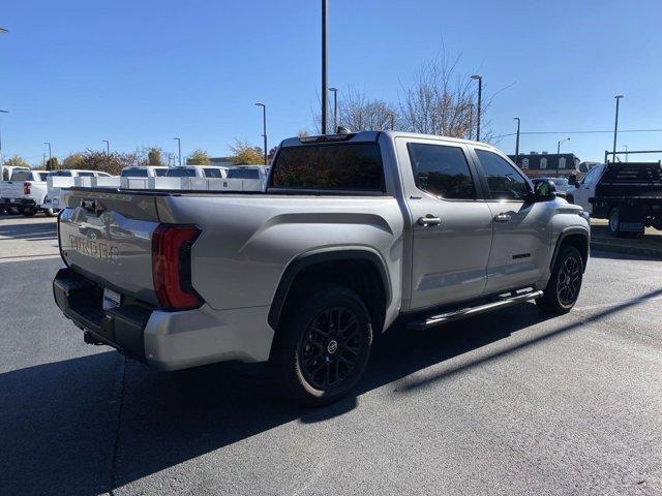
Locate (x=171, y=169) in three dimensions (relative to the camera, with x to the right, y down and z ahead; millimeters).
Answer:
(-6228, -3043, 21125)

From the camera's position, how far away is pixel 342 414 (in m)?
3.69

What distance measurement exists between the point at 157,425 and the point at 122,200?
4.85 ft

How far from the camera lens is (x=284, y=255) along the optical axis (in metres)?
3.30

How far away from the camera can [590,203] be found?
51.2ft

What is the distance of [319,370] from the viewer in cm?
374

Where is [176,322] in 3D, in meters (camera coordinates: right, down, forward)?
(-0.83, 0.40, 2.90)

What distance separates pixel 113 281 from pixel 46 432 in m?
1.04

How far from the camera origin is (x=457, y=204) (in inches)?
182

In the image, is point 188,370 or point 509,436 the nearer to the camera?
point 509,436

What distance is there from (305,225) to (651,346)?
387cm

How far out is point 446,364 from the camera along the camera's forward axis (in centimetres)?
469

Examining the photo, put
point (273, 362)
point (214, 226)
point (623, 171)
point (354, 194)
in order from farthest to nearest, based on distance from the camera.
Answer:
point (623, 171)
point (354, 194)
point (273, 362)
point (214, 226)

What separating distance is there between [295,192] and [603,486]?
126 inches

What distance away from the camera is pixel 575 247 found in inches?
252

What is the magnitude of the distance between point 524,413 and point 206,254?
242 centimetres

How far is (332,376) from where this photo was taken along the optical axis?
3.84m

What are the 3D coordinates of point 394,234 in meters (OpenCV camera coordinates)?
(0.47, -0.10, 3.98)

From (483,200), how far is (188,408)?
3068 millimetres

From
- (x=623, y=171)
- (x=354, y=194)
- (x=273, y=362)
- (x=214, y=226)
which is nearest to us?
(x=214, y=226)

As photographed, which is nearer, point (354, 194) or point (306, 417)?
point (306, 417)

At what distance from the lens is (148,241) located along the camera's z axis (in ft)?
9.77
